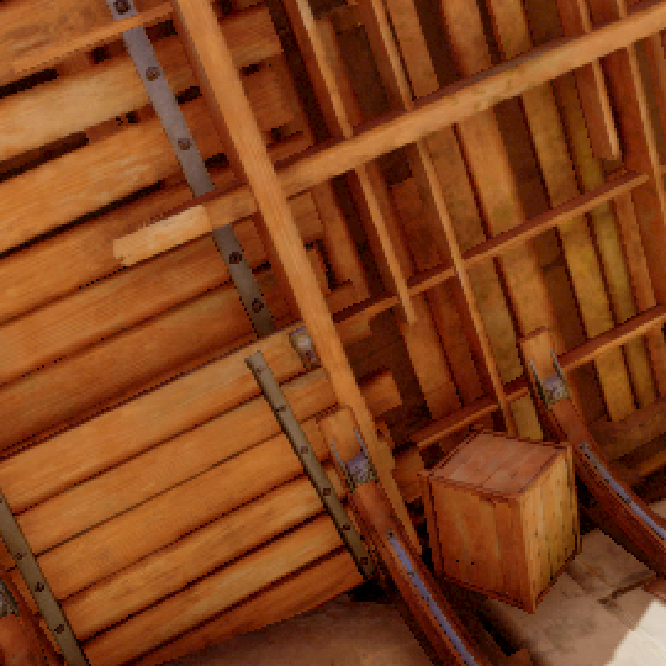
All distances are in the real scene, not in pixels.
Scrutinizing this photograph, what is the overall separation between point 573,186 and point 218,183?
211cm

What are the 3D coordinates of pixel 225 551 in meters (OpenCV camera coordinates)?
(-0.57, 1.14, 4.16)

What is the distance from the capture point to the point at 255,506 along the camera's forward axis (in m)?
4.14

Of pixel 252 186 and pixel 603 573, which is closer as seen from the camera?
pixel 252 186

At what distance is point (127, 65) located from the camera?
3596 mm

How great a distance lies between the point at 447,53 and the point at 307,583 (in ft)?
9.83

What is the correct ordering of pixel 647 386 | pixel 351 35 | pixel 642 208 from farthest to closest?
pixel 647 386, pixel 642 208, pixel 351 35

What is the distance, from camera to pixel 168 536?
402 centimetres

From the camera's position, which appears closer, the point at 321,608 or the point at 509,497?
the point at 509,497

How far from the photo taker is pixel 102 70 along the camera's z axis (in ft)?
11.7

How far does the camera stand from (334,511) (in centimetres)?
429

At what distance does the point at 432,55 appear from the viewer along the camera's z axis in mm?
4248

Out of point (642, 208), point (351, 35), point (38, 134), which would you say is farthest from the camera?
point (642, 208)

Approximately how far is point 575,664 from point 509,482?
2.81 ft

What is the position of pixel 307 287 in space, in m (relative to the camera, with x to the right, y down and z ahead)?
(-0.13, -0.23, 3.87)

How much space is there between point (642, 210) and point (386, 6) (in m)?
1.99

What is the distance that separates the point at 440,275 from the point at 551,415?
110 cm

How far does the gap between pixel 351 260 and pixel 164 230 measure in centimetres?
110

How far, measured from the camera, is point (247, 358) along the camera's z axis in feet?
12.7

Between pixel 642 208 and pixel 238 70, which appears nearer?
pixel 238 70

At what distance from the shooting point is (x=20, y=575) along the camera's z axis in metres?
3.81

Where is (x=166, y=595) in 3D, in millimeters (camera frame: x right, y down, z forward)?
(-880, 1368, 4152)

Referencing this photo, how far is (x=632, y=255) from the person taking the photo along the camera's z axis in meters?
4.91
